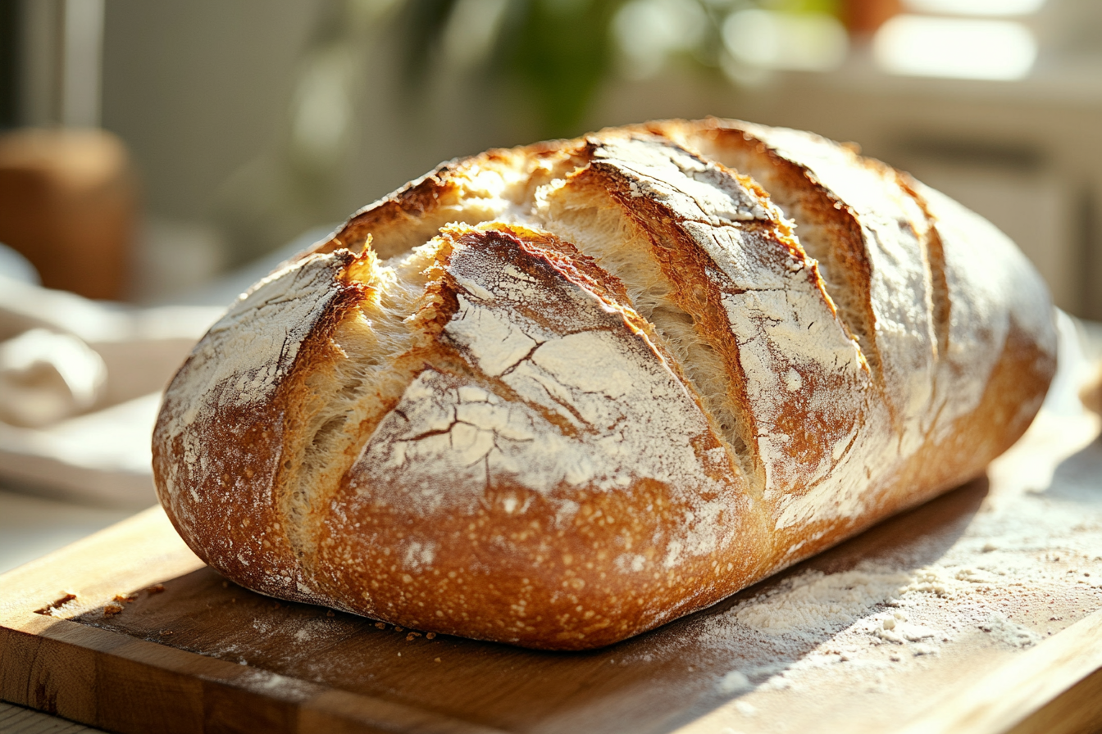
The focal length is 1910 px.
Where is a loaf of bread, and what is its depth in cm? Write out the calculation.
Location: (603, 383)
Opposite edges: (160, 475), (1046, 297)
Size in pixels = √((1046 − 160)² + (475 − 297)²) = 904 px
Real size ≈ 24.0 cm
Depth = focal length × real size / size in pixels = 1910 × 24.0 / 904 = 50.7 cm
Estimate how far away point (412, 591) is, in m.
0.480
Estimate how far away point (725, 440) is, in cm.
50.2
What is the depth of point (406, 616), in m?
0.490
